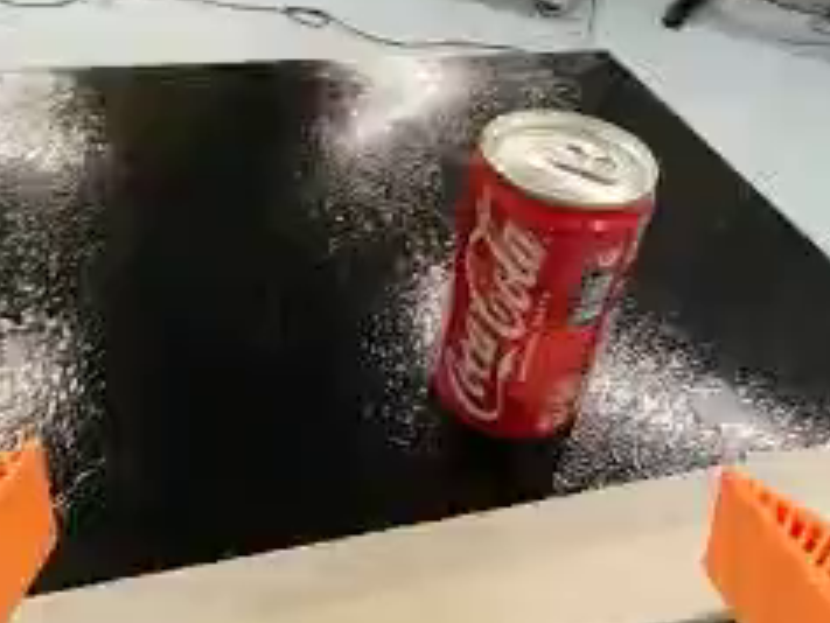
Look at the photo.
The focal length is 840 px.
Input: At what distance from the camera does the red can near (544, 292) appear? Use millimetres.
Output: Around 253 millimetres.
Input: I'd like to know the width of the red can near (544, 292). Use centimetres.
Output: Approximately 5.2 centimetres.
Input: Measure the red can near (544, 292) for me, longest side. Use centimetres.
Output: around 11.4 centimetres
